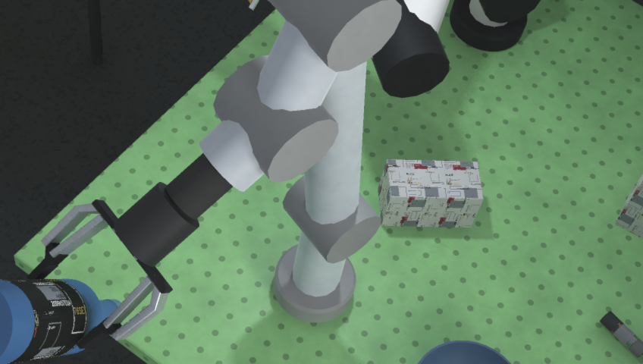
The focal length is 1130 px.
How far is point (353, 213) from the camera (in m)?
1.327
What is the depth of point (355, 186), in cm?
127.1
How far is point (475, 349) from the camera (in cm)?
146.3
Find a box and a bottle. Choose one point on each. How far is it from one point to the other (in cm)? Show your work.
Box: pixel (429, 193), depth ≈ 154.5 cm
Bottle: pixel (47, 317), depth ≈ 102.0 cm
Gap across the image ≈ 40.9 cm
Depth gap = 154.5 − 102.0 = 52.5 cm
Straight-line distance = √(gap across the image² + depth gap²) = √(40.9² + 52.5²) = 66.6 cm
